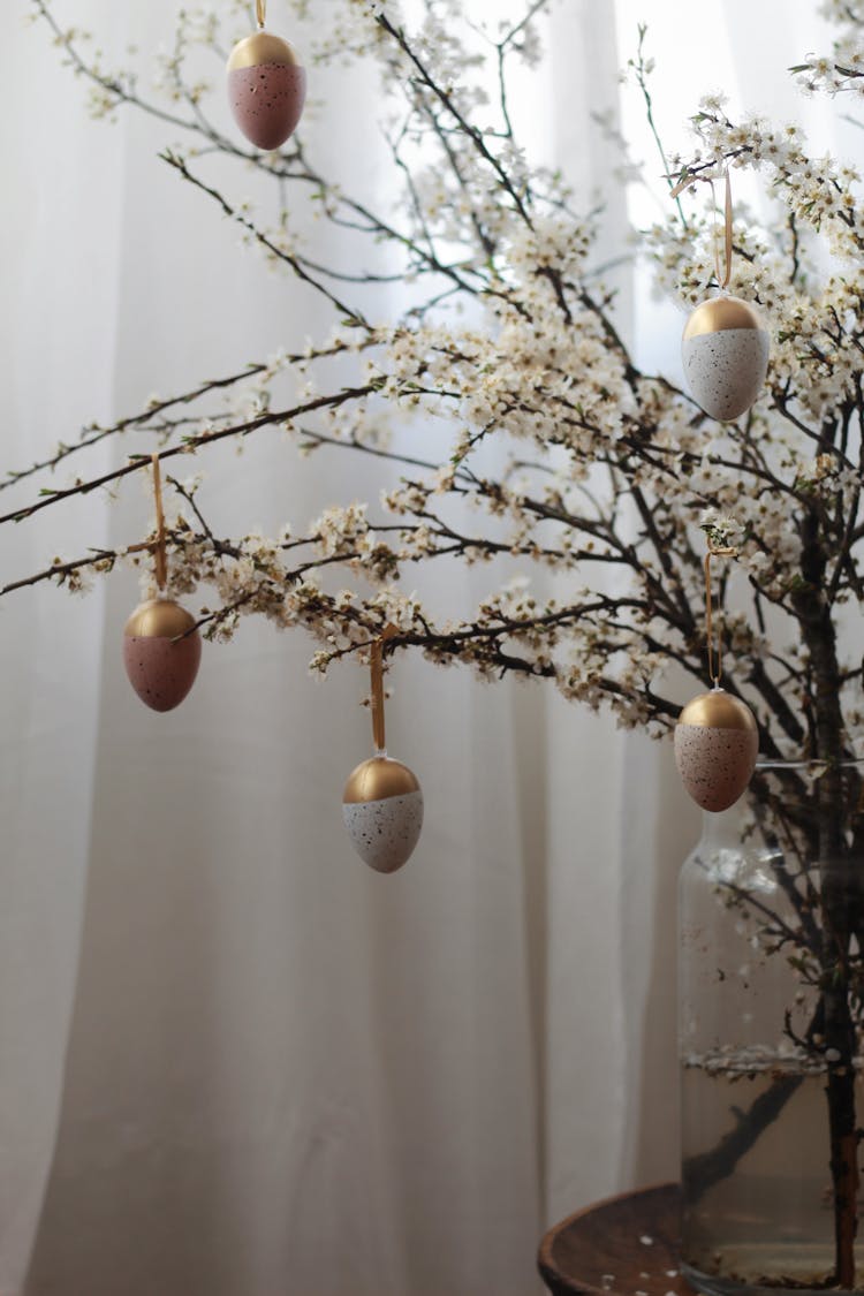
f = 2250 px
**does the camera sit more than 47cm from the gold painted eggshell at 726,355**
Yes

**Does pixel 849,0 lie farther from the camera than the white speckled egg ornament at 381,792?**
Yes

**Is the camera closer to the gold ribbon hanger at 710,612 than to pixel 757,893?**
Yes

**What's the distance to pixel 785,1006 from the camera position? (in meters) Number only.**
1.360

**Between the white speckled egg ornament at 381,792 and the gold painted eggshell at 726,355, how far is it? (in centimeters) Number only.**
28.0

